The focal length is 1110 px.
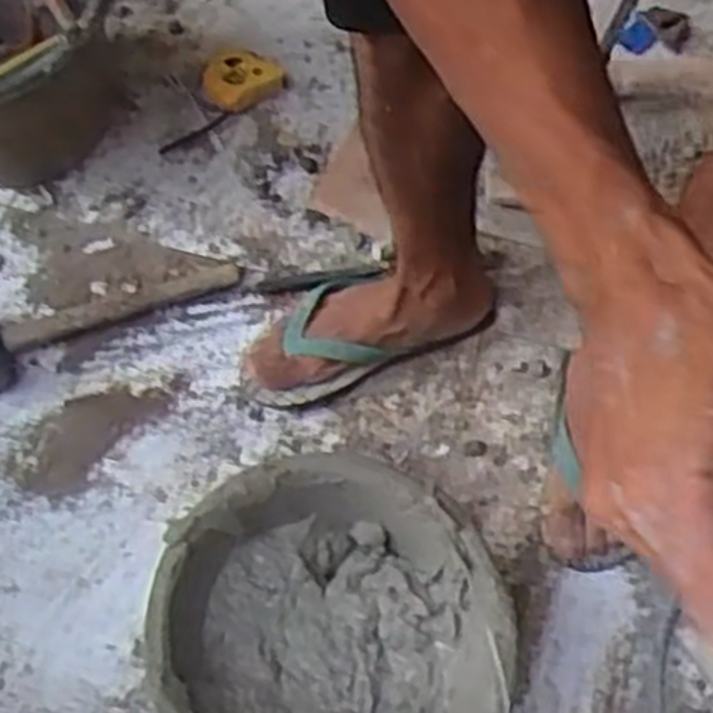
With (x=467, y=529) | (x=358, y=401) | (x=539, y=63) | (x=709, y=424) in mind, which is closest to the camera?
(x=709, y=424)

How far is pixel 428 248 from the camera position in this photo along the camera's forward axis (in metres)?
0.925

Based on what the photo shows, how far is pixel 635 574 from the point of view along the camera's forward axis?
3.187 feet

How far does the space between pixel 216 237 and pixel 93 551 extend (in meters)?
0.329

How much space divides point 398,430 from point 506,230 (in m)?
0.235

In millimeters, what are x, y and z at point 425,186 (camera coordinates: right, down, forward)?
(53, -131, 859)

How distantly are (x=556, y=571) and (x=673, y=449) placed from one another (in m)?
0.648

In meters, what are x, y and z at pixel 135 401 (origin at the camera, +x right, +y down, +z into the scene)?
(-0.205, 0.042, 1.035)

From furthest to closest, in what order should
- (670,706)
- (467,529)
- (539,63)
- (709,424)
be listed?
1. (670,706)
2. (467,529)
3. (539,63)
4. (709,424)

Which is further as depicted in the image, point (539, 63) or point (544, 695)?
point (544, 695)

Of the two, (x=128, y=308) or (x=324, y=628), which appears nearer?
(x=324, y=628)

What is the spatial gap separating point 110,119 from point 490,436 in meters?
0.509

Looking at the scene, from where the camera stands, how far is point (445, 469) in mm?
1011

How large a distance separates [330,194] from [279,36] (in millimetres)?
213

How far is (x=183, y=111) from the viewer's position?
1.165 meters

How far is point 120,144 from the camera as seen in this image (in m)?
1.156

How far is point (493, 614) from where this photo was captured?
2.606 feet

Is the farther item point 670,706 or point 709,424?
point 670,706

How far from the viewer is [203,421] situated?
40.43 inches

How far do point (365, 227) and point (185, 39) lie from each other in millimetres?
310

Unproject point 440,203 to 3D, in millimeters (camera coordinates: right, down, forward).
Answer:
(67, -122, 887)

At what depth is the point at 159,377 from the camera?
104.5 centimetres

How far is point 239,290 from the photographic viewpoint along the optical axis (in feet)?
3.552
